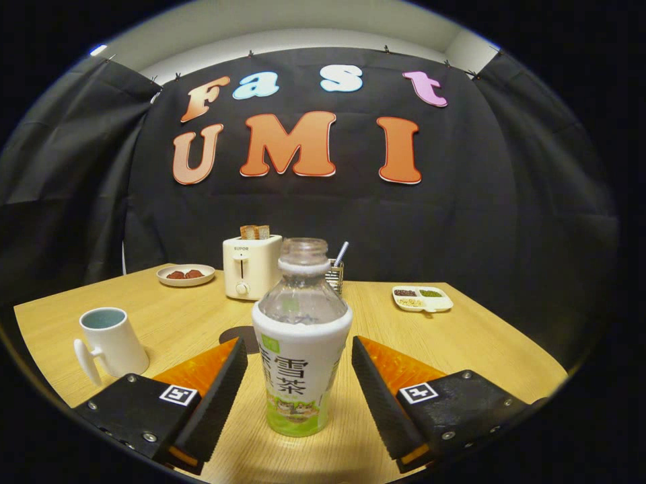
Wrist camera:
How far does the camera sit from the metal holder located at <336, 275>?
Answer:
0.500 m
What distance separates the wooden table located at <470, 342> from the camera?
Answer:
0.273 m
Of the divided dish located at <422, 299> and the surface at <450, 208>, which is a longer way from the camera?
Answer:
the surface at <450, 208>
closer one? the white toaster located at <252, 267> / the surface at <176, 313>
Answer:
the surface at <176, 313>
